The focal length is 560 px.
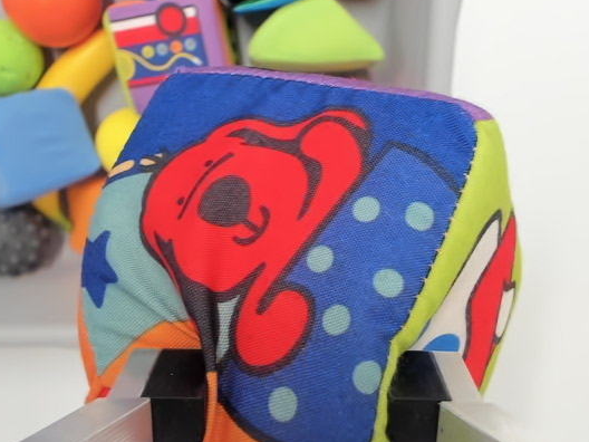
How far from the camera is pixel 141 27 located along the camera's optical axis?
0.410 metres

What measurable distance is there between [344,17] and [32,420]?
0.492 meters

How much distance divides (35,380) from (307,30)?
43.1 cm

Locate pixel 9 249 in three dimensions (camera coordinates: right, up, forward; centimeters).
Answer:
(-23.8, -2.4, 47.9)

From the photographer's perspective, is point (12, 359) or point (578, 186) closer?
point (578, 186)

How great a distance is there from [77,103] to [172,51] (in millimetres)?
117

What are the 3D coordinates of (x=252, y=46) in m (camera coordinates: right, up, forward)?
(-0.031, 0.128, 0.415)

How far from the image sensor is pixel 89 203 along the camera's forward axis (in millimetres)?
493

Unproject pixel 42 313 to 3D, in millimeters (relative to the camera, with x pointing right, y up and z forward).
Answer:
(-203, -74, 461)

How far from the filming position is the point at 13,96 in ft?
1.425

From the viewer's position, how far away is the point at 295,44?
40.8 centimetres

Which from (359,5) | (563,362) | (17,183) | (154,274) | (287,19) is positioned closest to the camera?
(154,274)

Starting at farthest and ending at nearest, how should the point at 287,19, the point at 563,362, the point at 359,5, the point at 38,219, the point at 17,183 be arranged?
1. the point at 563,362
2. the point at 38,219
3. the point at 359,5
4. the point at 17,183
5. the point at 287,19

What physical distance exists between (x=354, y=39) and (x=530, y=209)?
242 mm

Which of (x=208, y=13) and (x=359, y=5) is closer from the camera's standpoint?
(x=208, y=13)

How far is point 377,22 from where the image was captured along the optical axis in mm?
470

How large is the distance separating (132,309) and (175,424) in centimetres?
2.5

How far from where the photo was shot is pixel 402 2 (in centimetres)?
43.2

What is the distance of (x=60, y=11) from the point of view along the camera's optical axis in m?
0.425

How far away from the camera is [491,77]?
19.26 inches

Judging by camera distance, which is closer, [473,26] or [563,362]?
[473,26]

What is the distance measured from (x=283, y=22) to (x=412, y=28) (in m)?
0.094

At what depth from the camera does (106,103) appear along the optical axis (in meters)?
0.499
